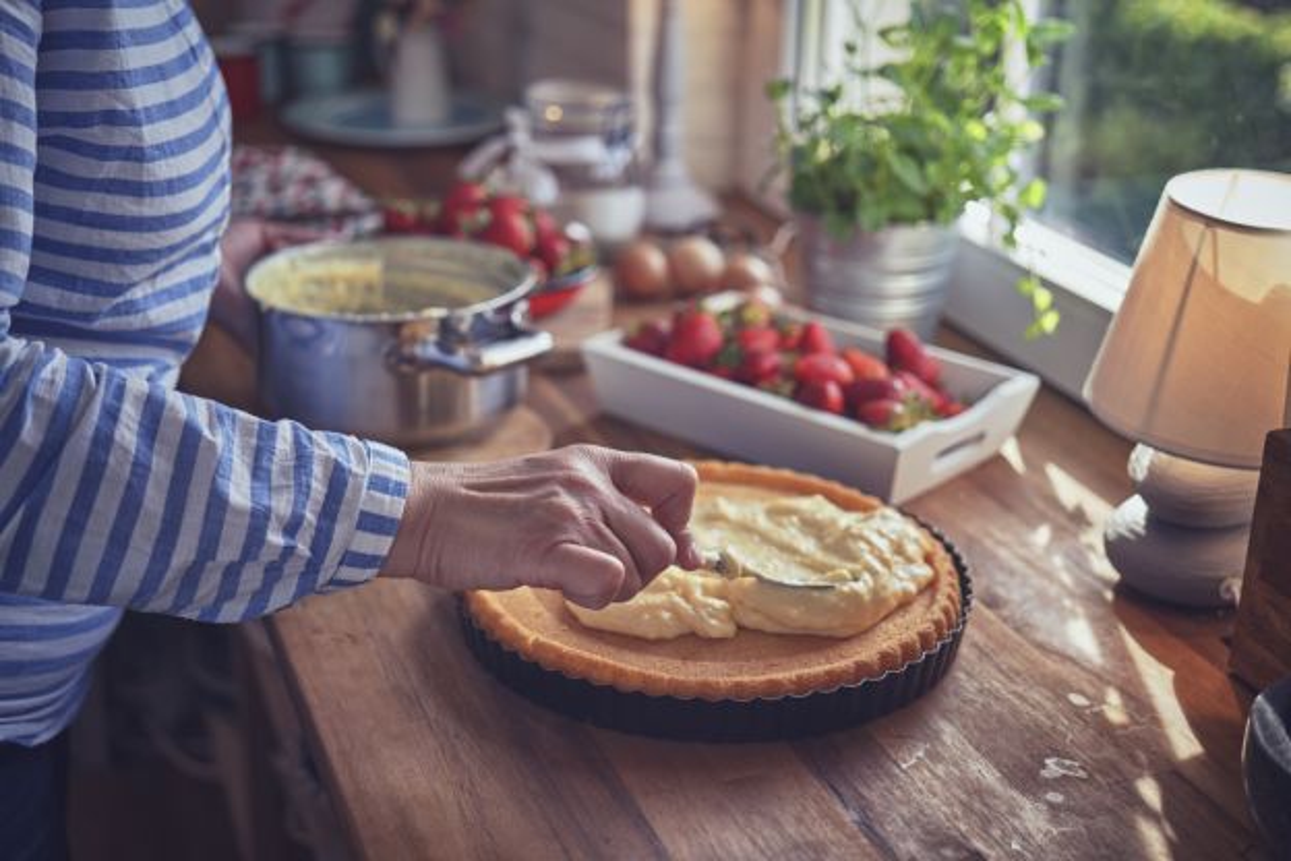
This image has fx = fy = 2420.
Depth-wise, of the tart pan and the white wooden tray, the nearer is the tart pan.
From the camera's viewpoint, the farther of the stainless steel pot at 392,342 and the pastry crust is the stainless steel pot.
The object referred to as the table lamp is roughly 0.27 meters long.
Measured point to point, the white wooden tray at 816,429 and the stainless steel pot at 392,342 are 0.30 meters apart.
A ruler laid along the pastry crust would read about 0.28 meters.
